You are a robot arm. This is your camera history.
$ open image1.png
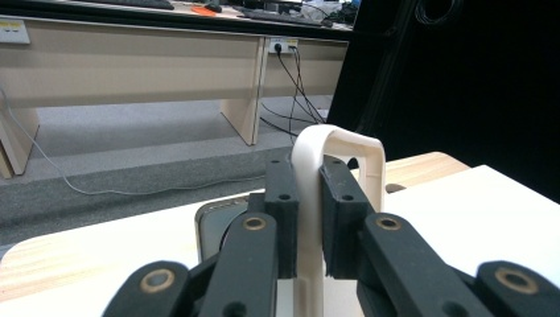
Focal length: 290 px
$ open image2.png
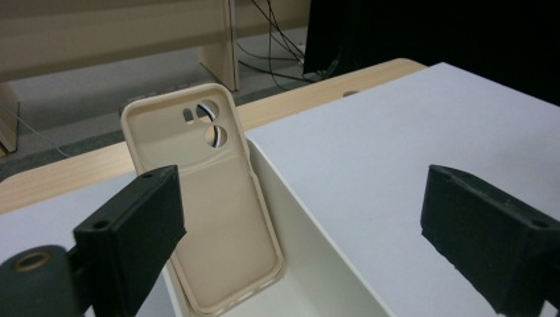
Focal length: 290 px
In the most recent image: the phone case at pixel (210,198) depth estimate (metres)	0.23
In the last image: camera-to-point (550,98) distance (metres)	0.92
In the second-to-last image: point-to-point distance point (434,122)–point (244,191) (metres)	0.95
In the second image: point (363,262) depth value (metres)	0.27
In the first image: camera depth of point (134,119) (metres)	1.94
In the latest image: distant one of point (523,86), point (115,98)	point (115,98)
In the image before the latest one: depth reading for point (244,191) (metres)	1.49
